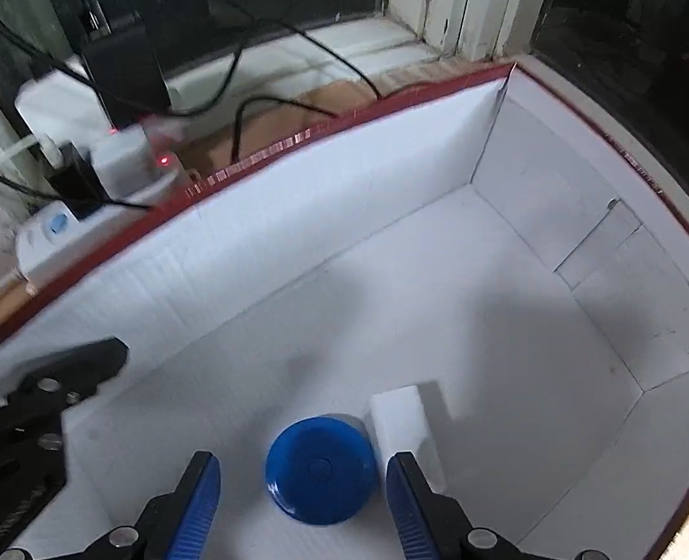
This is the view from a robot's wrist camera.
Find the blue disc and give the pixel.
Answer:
(320, 470)
